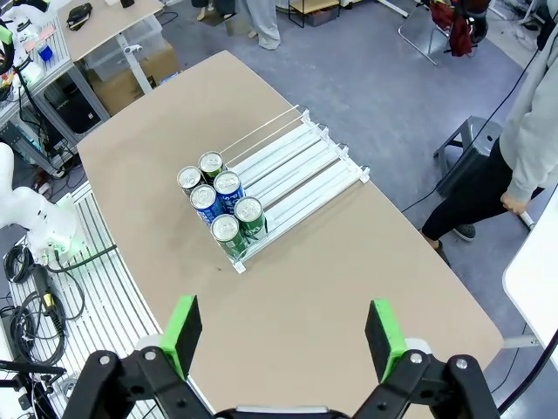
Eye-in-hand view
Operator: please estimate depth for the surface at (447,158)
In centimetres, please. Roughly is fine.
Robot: The depth of the surface at (447,158) is 169 centimetres.
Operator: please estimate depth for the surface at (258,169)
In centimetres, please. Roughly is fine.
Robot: The depth of the surface at (258,169) is 76 centimetres.
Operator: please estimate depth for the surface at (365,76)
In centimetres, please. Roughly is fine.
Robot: The depth of the surface at (365,76) is 204 centimetres.
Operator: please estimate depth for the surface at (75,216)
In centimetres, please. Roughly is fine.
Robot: The depth of the surface at (75,216) is 89 centimetres.
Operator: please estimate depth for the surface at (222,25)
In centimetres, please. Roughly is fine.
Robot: The depth of the surface at (222,25) is 235 centimetres.
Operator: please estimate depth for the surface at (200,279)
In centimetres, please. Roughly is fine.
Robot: The depth of the surface at (200,279) is 67 centimetres.
